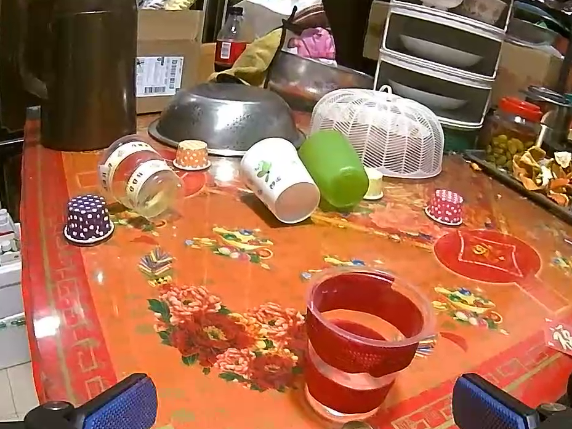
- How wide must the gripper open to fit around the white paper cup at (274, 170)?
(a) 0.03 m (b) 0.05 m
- b
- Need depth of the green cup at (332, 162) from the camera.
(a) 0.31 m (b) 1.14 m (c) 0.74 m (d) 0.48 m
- d
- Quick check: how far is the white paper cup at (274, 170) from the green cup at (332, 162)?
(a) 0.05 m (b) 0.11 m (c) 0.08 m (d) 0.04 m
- c
